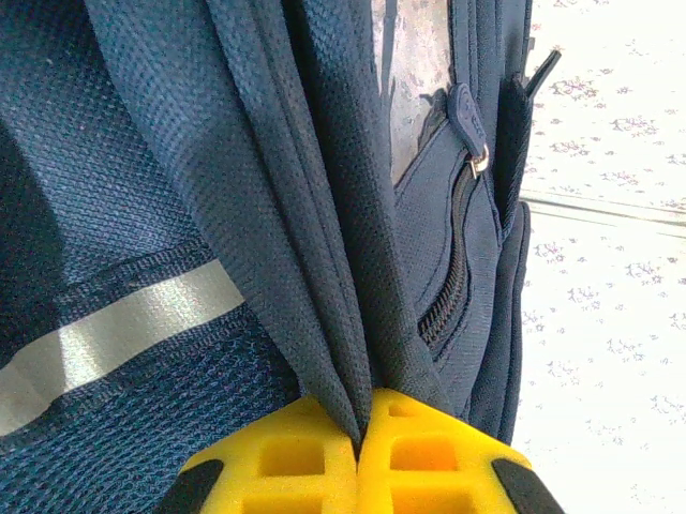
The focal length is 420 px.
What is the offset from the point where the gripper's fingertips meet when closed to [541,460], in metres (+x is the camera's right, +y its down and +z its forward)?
(0.260, 0.239, 0.468)

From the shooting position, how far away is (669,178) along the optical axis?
525 millimetres

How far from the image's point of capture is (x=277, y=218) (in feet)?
0.213

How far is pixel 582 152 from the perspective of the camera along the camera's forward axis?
54.0 centimetres

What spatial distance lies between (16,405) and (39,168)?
4.5cm

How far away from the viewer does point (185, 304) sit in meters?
0.091

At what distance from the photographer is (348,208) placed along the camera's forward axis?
0.250 feet

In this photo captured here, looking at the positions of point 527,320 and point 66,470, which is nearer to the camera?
point 66,470

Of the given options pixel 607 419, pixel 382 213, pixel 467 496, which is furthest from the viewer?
pixel 607 419

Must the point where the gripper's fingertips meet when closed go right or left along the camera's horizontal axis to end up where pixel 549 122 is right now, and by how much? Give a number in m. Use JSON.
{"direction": "right", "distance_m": 0.244}

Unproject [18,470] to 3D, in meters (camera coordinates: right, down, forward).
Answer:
(-0.062, 0.040, 0.078)

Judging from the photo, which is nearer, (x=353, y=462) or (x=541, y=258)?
(x=353, y=462)

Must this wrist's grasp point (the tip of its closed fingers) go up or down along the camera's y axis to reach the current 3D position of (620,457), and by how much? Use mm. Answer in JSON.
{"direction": "down", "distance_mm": 220}

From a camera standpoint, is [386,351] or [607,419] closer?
[386,351]

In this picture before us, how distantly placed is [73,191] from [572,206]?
2.302 ft

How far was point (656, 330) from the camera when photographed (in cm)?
56.3

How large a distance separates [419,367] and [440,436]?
0.072 ft

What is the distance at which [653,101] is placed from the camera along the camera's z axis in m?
0.420

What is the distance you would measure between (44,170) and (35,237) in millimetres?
13

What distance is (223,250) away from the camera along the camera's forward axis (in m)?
0.063

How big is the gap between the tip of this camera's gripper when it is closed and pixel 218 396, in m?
0.031

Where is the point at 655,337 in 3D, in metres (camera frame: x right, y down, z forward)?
(0.414, 0.108, 0.560)

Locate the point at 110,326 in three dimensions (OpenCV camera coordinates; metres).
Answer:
(-0.050, 0.014, 0.087)

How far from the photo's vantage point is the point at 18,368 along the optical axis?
0.258ft

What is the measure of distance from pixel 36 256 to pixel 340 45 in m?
0.068

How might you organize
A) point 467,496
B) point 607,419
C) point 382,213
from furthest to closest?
point 607,419 > point 382,213 > point 467,496
